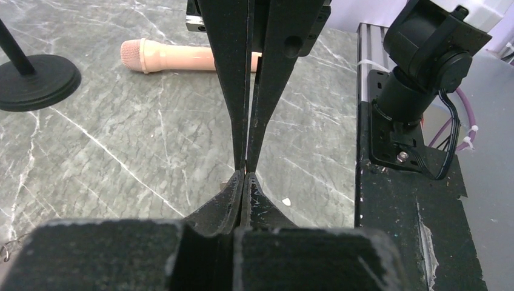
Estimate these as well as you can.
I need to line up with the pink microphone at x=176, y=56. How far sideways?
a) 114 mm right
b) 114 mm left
b

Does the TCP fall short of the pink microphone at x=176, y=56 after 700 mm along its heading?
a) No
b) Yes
a

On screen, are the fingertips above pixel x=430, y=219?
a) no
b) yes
b

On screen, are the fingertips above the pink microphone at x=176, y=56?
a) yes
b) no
b

